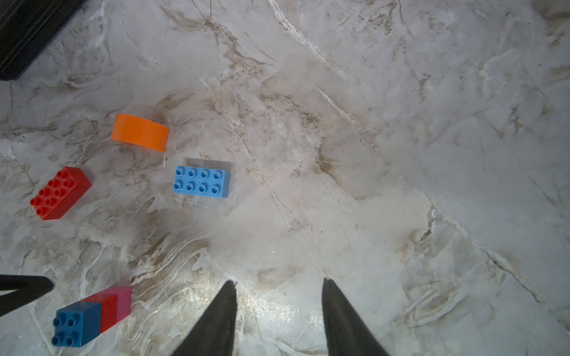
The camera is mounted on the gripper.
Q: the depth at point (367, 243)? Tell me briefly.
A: Around 0.236 meters.
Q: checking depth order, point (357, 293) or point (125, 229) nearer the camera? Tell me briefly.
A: I'd say point (357, 293).
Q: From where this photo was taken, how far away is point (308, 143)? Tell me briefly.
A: I'd estimate 0.256 meters.
